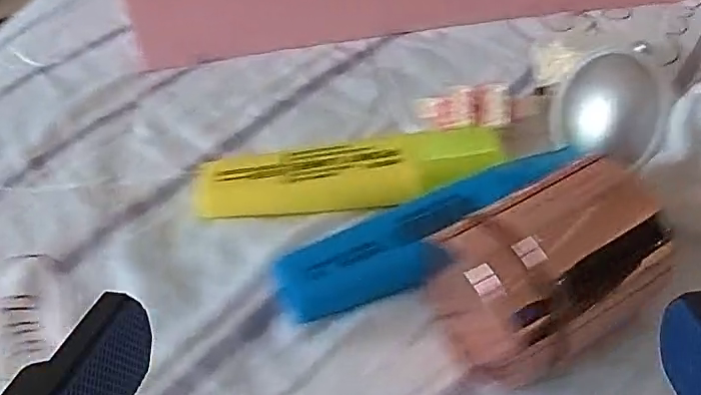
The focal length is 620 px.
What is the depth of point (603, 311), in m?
0.136
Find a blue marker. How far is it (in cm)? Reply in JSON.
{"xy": [371, 266], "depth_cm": 16.9}
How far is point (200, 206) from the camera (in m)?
0.202
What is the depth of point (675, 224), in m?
0.174
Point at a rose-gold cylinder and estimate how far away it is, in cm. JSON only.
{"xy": [549, 266], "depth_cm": 13.3}
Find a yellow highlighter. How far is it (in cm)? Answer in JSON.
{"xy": [343, 171], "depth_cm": 19.9}
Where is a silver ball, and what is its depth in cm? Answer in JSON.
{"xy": [609, 111], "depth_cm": 18.9}
